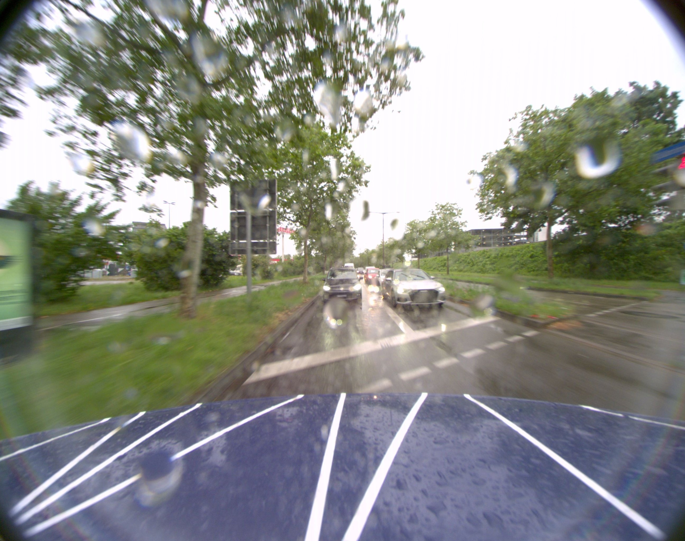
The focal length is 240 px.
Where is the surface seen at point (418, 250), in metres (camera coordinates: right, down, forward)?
(14.27, -4.39, 46.10)

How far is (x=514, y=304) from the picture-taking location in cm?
721

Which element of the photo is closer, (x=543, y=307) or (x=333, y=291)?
(x=543, y=307)

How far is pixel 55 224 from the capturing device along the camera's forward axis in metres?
9.26

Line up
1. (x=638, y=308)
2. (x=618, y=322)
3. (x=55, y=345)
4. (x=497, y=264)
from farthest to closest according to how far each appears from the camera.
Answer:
(x=497, y=264)
(x=638, y=308)
(x=618, y=322)
(x=55, y=345)

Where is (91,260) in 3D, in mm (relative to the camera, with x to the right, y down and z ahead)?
(-10613, -524, 10118)

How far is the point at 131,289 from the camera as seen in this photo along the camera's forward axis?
15.2 metres

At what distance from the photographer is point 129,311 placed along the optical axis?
30.7ft

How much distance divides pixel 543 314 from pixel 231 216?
10.9 meters

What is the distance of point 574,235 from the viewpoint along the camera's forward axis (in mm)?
22148

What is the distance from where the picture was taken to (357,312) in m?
9.20

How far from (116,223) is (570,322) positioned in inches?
651

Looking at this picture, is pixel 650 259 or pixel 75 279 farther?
pixel 650 259

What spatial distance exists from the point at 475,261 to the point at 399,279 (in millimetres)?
50236

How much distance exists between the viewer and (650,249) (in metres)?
20.7

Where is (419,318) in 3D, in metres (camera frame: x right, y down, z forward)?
(2.50, 1.49, 8.00)

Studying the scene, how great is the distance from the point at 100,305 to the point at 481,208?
24942 millimetres

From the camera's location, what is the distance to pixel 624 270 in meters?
22.7

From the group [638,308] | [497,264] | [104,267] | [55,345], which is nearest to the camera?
[55,345]

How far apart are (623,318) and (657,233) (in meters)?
28.3

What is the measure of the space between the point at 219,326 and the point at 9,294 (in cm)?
318

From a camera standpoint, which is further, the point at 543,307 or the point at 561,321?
the point at 543,307

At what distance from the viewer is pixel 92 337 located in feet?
17.7
